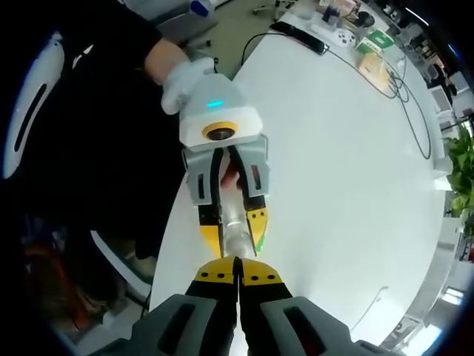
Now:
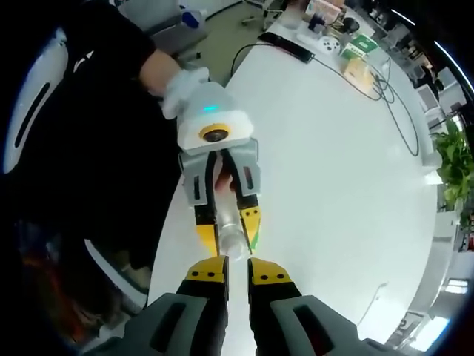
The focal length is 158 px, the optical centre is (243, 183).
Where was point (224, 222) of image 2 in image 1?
[229, 219]
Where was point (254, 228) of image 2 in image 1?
[260, 230]
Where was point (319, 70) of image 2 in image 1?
[334, 63]
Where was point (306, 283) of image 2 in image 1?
[310, 284]
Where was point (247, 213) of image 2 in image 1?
[254, 216]
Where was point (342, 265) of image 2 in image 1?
[346, 268]
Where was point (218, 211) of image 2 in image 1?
[223, 207]
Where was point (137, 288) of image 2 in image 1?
[141, 277]
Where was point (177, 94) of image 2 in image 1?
[178, 87]
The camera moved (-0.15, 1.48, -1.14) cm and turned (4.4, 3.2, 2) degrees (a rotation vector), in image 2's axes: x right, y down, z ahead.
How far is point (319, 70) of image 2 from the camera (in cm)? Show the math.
Match in image 1: (334, 63)
Lens distortion: too large to triangulate
Depth by eye ~ 31.0 cm
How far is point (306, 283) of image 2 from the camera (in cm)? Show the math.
Match in image 1: (310, 284)
Lens distortion: too large to triangulate
Depth by eye ~ 23.2 cm
